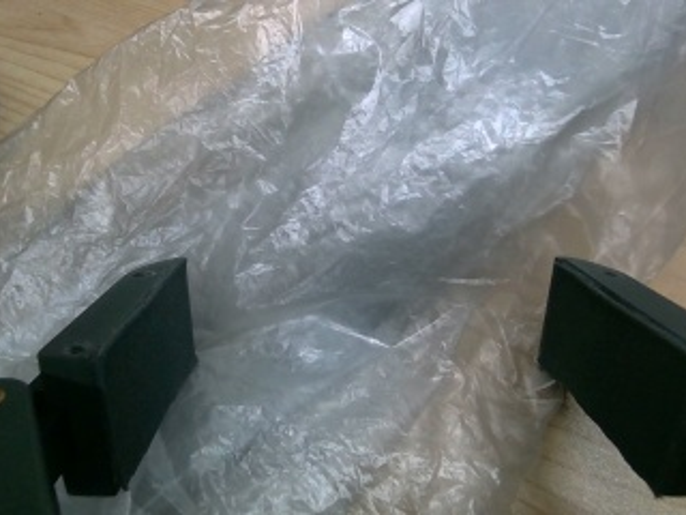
### the depth at pixel 144,350? Tell me briefly.
Pixel 144,350 is at a depth of 7.0 cm.

### Please tell me the depth of pixel 667,213 as seen from the camera. Tell me briefly.
Pixel 667,213 is at a depth of 12.2 cm.

### I'd like to know which is nearer the camera: pixel 118,415 or pixel 35,249. Tell me briefly.
The nearer to the camera, of pixel 118,415 and pixel 35,249, is pixel 118,415.

### the depth at pixel 200,378? Tell me briefly.
The range from the camera to pixel 200,378 is 8.8 cm.

### the depth at pixel 642,365? Tell me briefly.
In this image, the depth of pixel 642,365 is roughly 6.8 cm.

### how far between pixel 453,494 and pixel 144,350
Tell me briefly.
From pixel 453,494 to pixel 144,350 it is 6.3 cm.

### Please estimate how far pixel 667,213 lies from pixel 118,415. Tell me briefly.
The segment joining pixel 667,213 and pixel 118,415 has a length of 13.3 cm.

